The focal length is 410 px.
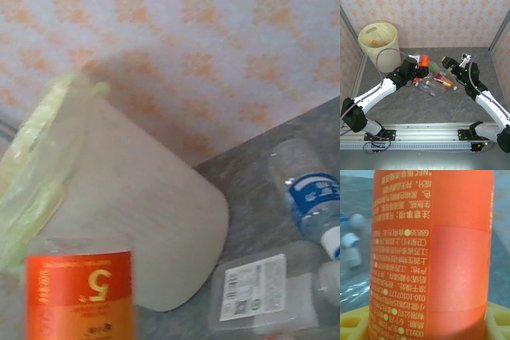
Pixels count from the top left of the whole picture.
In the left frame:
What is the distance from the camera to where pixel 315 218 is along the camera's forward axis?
1.359 ft

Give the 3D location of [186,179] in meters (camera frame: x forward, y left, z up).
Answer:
(0.584, -0.023, -0.012)

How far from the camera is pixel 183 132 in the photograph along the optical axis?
2.413 ft

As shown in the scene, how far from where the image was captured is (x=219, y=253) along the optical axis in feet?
1.928

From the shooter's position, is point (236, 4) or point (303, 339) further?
point (236, 4)

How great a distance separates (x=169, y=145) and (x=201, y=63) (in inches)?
8.58

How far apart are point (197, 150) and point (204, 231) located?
0.743 ft

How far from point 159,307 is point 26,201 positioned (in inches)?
10.77

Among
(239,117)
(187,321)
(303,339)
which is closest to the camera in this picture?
(303,339)

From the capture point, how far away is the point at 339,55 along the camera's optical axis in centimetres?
51.9

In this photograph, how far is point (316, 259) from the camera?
400 mm

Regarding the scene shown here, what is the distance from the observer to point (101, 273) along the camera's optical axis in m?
0.209

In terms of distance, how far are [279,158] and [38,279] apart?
0.353 m

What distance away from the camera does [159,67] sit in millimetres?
622

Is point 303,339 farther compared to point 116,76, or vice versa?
point 116,76

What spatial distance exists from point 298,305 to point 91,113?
1.022 ft

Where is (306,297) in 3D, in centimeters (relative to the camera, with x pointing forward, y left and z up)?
(38.3, -12.8, -11.8)

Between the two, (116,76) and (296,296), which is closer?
(296,296)

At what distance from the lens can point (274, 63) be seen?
1.830ft

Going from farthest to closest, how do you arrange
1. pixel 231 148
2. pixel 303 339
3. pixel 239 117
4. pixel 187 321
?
pixel 231 148, pixel 239 117, pixel 187 321, pixel 303 339

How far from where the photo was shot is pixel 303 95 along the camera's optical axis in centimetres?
58.9

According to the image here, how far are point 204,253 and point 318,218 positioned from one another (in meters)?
0.202

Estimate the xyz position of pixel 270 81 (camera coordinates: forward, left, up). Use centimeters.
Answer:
(58.6, -14.5, 12.9)
